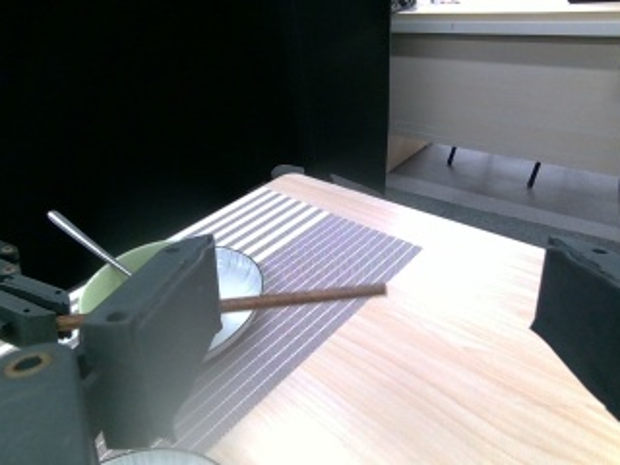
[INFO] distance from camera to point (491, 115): 152cm.
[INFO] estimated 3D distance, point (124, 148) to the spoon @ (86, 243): 103cm.
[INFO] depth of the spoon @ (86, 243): 43cm.
